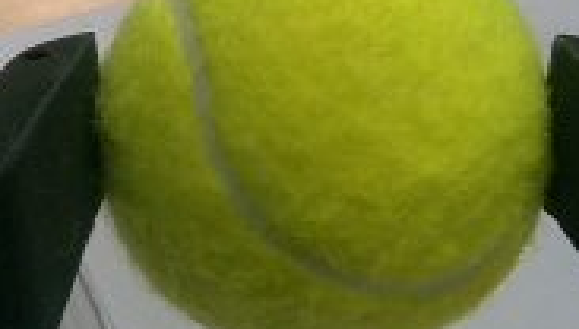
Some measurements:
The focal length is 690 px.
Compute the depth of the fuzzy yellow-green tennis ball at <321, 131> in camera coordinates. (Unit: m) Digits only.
0.088
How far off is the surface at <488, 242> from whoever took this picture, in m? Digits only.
0.098
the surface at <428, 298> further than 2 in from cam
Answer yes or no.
Yes.
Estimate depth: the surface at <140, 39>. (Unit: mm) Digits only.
98
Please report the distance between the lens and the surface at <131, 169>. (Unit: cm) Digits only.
10.0
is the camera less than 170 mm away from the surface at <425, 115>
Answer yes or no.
Yes.
